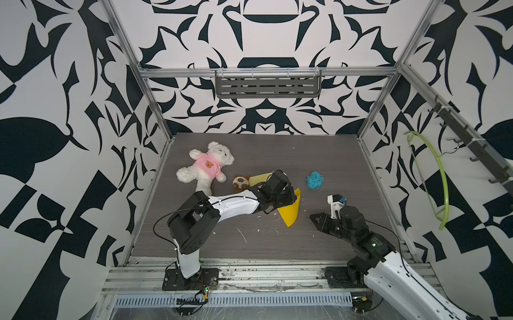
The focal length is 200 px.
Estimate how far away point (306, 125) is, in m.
1.21
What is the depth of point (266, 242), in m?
0.85
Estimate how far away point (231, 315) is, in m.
0.69
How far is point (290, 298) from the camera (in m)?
0.72
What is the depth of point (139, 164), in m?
0.97
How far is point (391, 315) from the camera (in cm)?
69.5
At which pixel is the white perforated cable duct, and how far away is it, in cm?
(119, 300), 71.1 cm
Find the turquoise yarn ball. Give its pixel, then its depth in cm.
(314, 180), 99.9 cm
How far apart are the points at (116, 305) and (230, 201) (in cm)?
58.9
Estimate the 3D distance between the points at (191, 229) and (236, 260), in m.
0.43
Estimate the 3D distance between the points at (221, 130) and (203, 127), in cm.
10.8
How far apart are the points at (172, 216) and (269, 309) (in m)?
0.50
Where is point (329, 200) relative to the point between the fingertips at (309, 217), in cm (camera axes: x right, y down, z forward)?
6.4, -7.8, -4.3
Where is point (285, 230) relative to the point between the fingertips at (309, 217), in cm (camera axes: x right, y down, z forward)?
-8.6, 7.6, 6.9
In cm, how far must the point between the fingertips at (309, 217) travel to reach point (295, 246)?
14.3
